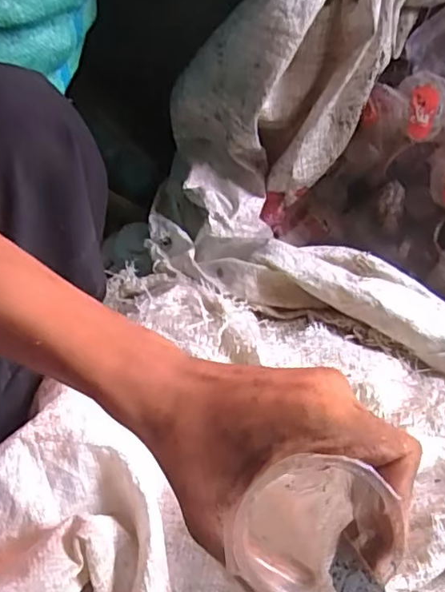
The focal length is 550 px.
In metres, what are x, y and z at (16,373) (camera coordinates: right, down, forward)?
(-0.147, 0.058, 0.406)

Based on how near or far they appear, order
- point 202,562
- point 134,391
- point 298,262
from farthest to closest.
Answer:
1. point 298,262
2. point 202,562
3. point 134,391

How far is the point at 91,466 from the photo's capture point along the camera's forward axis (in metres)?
0.385

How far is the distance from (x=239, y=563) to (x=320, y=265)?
0.360 m

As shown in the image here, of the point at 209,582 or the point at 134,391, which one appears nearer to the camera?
the point at 134,391

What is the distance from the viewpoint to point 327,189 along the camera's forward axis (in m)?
0.835

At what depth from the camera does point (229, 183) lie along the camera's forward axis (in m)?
0.769

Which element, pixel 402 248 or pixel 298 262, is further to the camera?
pixel 402 248

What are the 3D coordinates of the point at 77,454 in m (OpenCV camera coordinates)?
(-0.101, 0.112, 0.381)

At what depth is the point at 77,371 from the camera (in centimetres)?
25.4

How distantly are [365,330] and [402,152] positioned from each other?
30.6cm

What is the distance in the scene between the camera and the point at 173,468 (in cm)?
23.5

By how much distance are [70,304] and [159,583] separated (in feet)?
0.687

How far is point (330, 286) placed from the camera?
52.3 centimetres

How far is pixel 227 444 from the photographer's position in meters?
0.225

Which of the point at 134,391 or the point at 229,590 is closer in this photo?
the point at 134,391

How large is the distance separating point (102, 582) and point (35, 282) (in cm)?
21.0

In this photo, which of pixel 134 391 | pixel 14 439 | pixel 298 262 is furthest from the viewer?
pixel 298 262

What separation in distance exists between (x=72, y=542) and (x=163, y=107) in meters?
0.606

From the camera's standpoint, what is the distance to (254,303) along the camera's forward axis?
55.0cm

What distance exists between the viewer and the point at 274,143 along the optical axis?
747 millimetres

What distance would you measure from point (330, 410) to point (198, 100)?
56.8 centimetres

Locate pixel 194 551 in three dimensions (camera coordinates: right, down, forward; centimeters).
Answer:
(-2.4, 20.8, 42.4)
